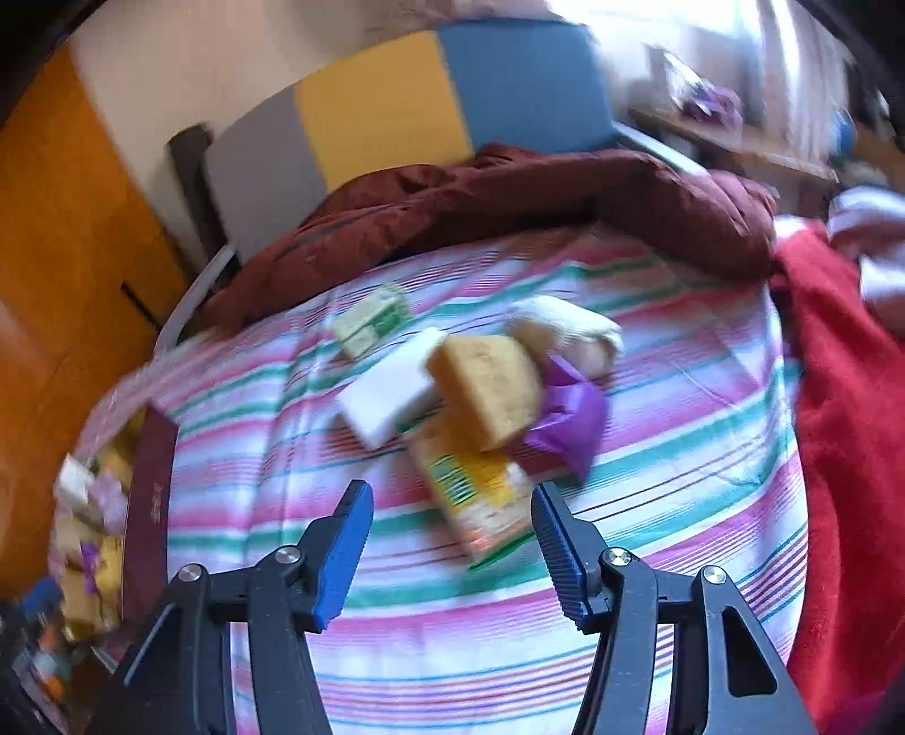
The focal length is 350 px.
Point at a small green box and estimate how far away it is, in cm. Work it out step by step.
Location: (371, 322)
Endpoints: (359, 301), (384, 339)
Apparent span = √((384 - 359)² + (339 - 301)²) = 45 px
Actual span ≈ 4.0 cm
Depth = focal length × actual span / apparent span = 350 × 4.0 / 45 = 31.1 cm
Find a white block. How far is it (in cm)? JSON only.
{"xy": [391, 393], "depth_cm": 23.7}
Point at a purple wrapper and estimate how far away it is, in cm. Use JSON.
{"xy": [572, 424], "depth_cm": 17.3}
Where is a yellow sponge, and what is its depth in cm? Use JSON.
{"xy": [487, 387], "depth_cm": 19.0}
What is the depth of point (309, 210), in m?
0.78
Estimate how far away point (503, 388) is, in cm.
19.4
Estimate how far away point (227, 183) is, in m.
0.71
